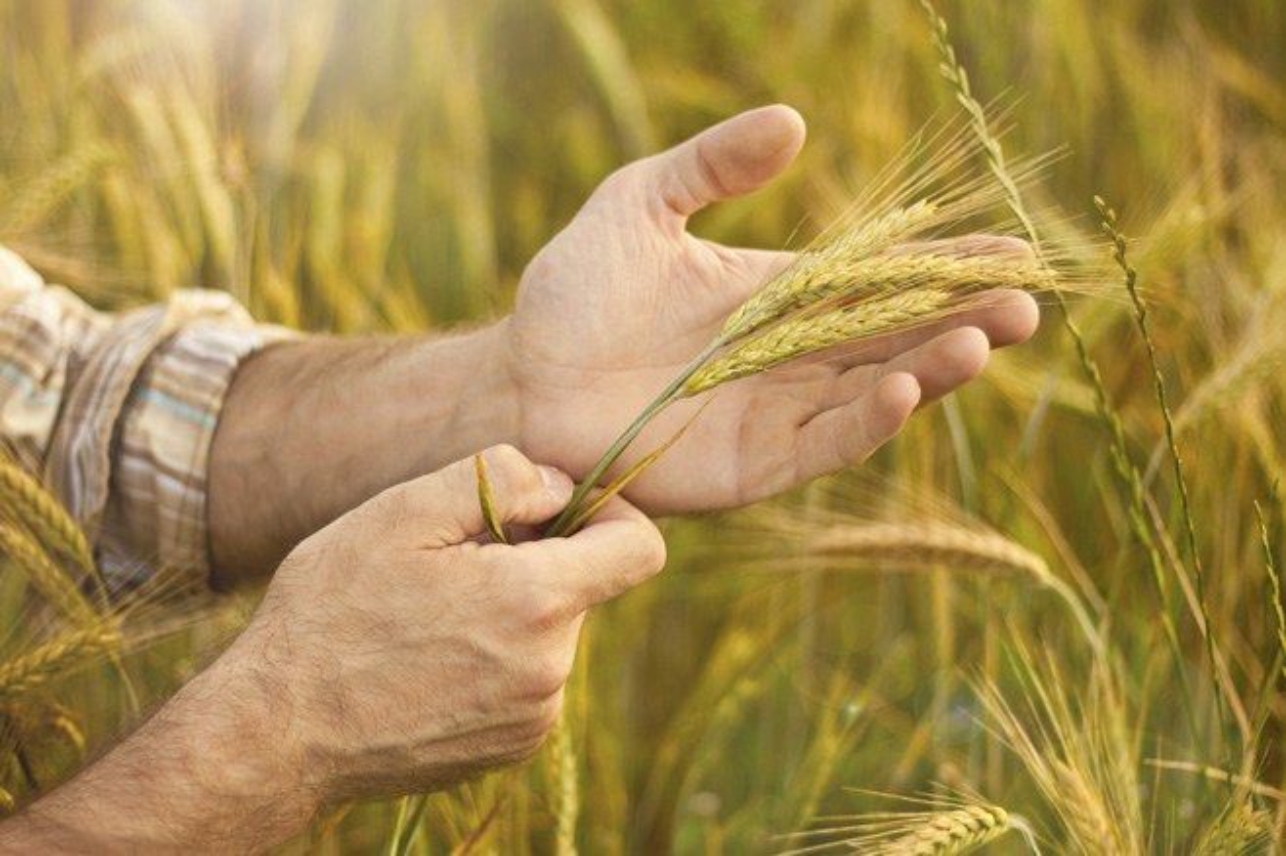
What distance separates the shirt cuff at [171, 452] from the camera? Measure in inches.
about 30.7 in

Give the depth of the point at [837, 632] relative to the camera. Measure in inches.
about 37.4 in

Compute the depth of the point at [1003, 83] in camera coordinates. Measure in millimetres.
about 1028 mm

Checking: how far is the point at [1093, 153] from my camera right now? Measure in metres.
about 1.045 m

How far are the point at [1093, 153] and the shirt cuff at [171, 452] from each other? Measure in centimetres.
about 49.2 cm

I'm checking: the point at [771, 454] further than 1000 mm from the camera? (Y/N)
N

